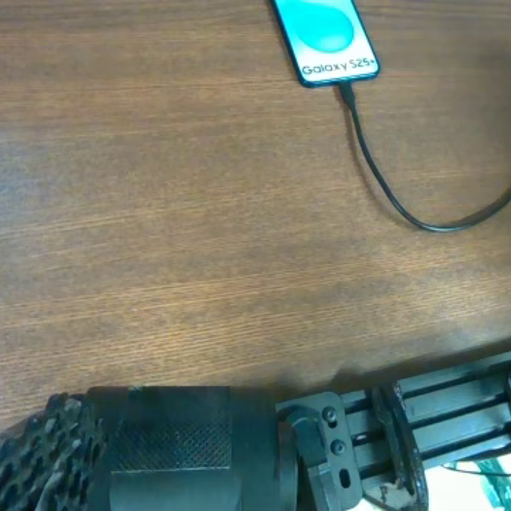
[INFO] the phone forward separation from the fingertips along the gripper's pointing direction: 37.0 centimeters.
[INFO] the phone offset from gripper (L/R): Right: 0.8 centimeters.
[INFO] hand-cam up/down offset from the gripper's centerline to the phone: Up: 5.6 centimeters.
